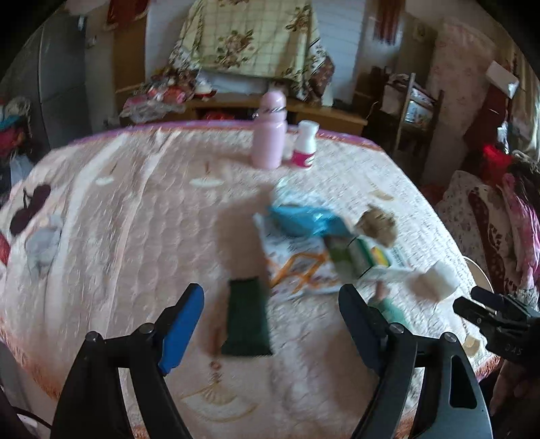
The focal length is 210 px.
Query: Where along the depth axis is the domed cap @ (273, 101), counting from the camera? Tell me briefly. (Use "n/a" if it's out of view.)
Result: It's about 33.6 cm away.
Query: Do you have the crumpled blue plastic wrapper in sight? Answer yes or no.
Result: Yes
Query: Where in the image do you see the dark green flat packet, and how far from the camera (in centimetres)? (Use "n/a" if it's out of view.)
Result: (248, 317), 19.1 cm
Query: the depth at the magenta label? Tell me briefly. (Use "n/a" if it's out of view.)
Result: 43.1 cm, roughly.
